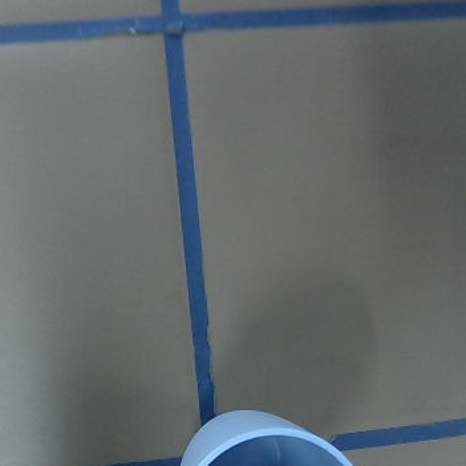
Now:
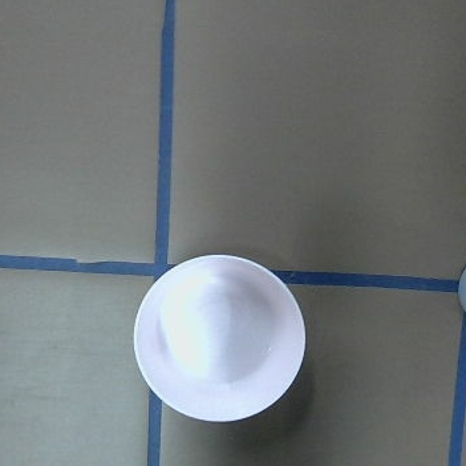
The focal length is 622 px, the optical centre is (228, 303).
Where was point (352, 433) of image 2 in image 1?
out of view
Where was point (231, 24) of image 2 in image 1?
out of view
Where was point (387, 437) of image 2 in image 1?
out of view
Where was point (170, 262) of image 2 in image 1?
out of view
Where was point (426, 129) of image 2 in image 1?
[98, 258]
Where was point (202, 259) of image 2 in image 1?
out of view
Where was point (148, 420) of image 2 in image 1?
out of view
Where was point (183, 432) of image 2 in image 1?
out of view
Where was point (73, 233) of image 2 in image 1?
out of view
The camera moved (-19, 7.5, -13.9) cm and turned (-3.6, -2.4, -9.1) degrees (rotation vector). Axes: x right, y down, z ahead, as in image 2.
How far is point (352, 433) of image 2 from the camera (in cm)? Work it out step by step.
Match in image 1: out of view, so can't triangulate
Depth ≈ 48.7 cm
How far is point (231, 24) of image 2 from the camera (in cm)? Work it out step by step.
Match in image 1: out of view, so can't triangulate
Depth ≈ 43.6 cm
